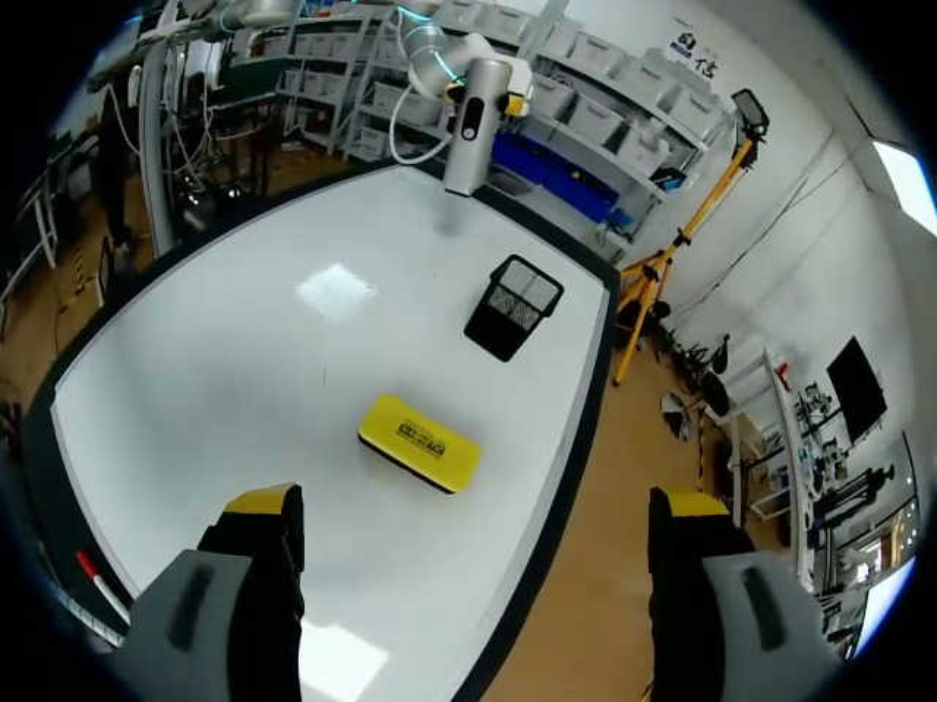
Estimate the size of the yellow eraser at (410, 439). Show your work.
Actual size ≈ 11.0 cm
Opposite edges: (367, 414), (472, 475)
Size in pixels = sqrt((472 - 367)^2 + (475 - 414)^2) = 121 px
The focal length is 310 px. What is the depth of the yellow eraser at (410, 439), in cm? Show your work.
Distance = focal length * actual size / size in pixels = 310 * 11.0 / 121 = 28.2 cm
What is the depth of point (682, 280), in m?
2.013
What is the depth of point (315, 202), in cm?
44.8
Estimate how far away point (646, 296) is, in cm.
161.7
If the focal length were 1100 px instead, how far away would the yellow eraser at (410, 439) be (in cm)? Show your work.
Distance = focal length * actual size / size in pixels = 1100 * 11.0 / 121 = 100.0 cm
